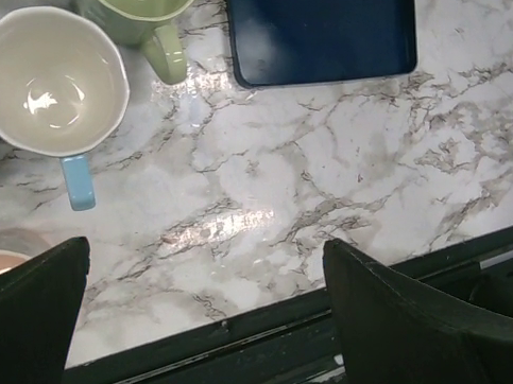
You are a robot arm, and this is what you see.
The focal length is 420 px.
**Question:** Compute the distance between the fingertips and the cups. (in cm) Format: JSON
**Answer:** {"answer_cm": 22.9}

